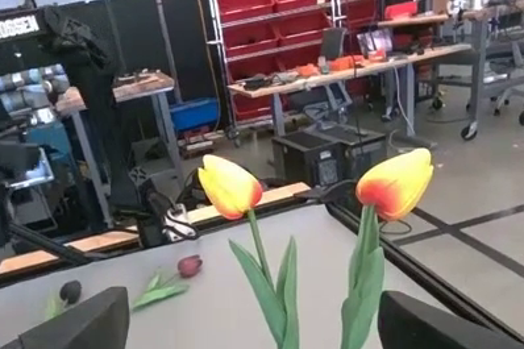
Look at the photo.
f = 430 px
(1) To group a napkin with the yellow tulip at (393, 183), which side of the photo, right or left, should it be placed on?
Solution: Right
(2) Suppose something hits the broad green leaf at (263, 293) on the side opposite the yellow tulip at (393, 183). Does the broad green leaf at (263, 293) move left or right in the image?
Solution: Right
